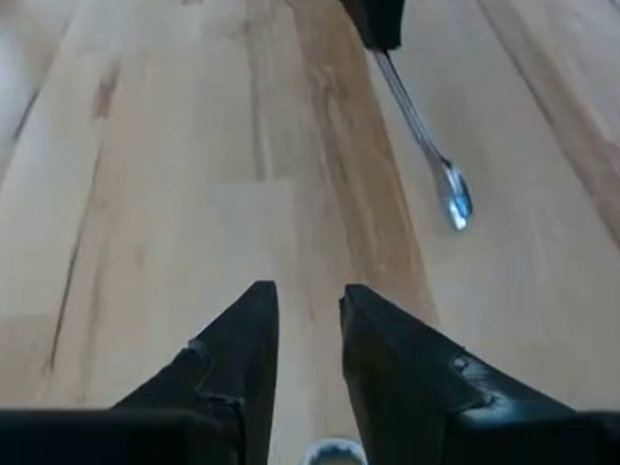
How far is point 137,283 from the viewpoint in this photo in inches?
7.51

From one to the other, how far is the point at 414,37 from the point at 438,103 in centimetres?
5.7

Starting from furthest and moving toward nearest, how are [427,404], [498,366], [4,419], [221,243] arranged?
[221,243] → [498,366] → [427,404] → [4,419]

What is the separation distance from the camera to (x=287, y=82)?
264mm

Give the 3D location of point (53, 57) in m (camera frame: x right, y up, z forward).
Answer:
(-0.152, 0.104, 0.292)

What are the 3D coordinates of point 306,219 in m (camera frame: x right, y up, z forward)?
(-0.002, 0.005, 0.207)

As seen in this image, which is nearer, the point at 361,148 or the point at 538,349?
the point at 538,349

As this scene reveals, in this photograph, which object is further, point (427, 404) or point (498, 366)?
point (498, 366)

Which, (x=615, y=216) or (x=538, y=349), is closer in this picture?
(x=538, y=349)

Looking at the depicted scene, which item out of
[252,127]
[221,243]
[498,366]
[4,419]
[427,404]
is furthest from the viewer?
[252,127]

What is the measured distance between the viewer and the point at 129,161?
0.233m

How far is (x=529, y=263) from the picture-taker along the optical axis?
19.1 centimetres

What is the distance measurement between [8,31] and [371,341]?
34.1 cm

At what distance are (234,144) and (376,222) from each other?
77 millimetres

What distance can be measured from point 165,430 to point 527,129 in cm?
23.1

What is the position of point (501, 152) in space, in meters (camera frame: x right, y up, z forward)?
(0.080, 0.034, 0.226)

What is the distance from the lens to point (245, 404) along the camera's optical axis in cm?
6.6

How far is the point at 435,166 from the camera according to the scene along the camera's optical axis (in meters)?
0.220

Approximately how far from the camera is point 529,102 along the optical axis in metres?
0.245

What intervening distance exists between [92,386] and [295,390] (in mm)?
66

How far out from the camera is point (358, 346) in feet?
0.316

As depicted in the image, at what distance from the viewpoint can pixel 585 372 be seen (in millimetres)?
165

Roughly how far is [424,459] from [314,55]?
0.242 metres
